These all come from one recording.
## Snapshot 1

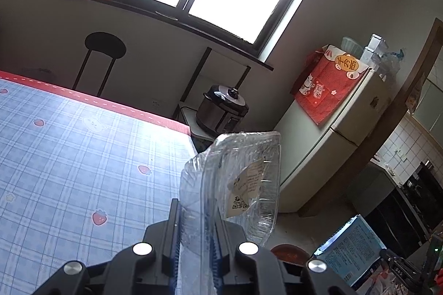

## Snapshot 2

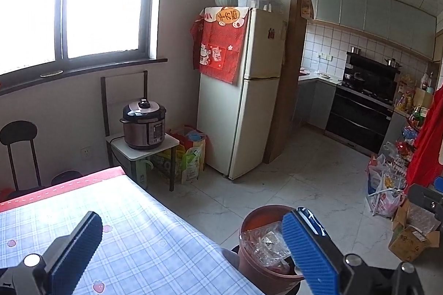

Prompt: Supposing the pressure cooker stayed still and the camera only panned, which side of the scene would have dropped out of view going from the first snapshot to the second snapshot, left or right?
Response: left

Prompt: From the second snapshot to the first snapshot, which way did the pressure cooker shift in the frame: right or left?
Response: right

